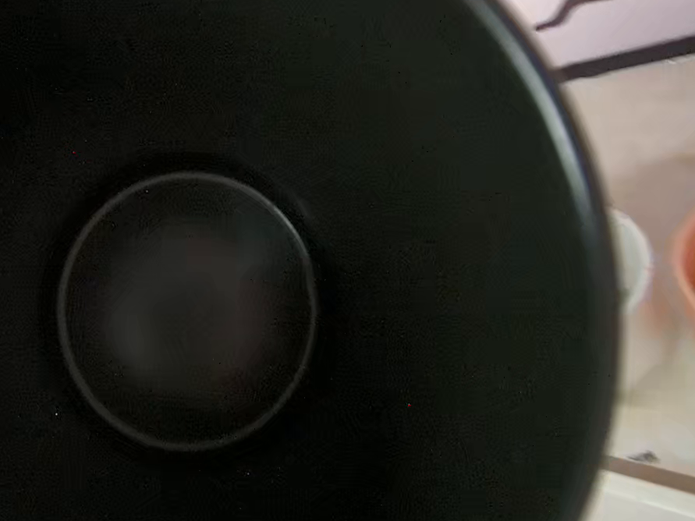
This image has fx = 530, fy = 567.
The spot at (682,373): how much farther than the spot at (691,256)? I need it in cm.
Compared with the spot at (691,256), the spot at (682,373) is farther from the lens by 5.6 cm.
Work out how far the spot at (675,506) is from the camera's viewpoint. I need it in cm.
The distance between the lens and the spot at (675,506) is 34.5 cm.
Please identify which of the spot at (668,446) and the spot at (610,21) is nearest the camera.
The spot at (668,446) and the spot at (610,21) differ in depth, and the closer of them is the spot at (668,446).
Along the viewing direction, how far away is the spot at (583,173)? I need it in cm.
From where the picture was taken, the spot at (583,173) is about 7.4 cm away.
